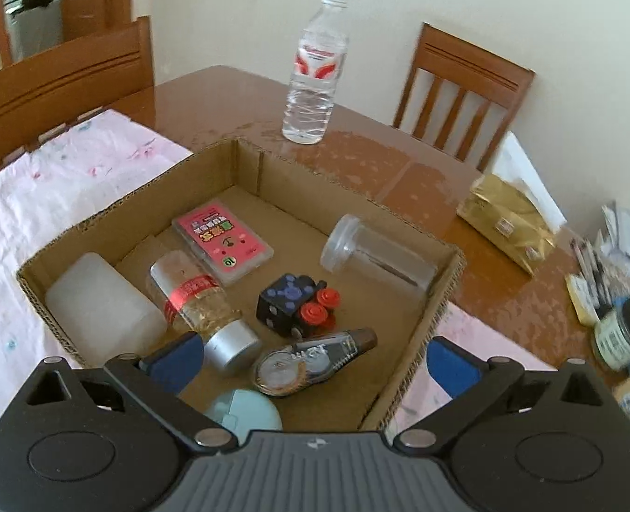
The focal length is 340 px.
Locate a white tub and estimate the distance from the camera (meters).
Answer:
(95,303), 0.204 meters

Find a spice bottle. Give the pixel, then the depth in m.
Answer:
(198, 298), 0.216 m

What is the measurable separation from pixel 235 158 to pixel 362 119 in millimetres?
306

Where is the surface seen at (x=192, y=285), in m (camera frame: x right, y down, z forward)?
(-0.081, 0.020, 0.220)

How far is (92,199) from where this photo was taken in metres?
0.33

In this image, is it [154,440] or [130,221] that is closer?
[154,440]

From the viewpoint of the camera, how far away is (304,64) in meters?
0.39

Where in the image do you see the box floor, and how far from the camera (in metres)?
(291, 235), 0.338 metres

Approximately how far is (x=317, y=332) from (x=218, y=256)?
106 mm

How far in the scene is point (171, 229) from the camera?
0.31m

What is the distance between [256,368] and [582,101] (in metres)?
1.18

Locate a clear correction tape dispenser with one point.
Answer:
[312, 359]

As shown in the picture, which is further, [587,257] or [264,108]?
[264,108]

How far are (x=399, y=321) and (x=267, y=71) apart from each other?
4.507 ft

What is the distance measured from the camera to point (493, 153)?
0.99 meters

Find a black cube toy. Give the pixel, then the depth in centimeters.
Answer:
[291, 303], 24.6 centimeters

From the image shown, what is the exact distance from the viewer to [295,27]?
1139mm

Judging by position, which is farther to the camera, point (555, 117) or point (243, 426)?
point (555, 117)

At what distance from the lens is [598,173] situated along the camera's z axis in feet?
2.83

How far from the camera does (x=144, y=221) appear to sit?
0.28 metres

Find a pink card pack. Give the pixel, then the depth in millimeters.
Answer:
[223, 239], 299 millimeters

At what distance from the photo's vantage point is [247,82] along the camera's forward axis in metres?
0.60

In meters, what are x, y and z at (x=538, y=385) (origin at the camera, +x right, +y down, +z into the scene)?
(0.060, 0.035, 0.075)
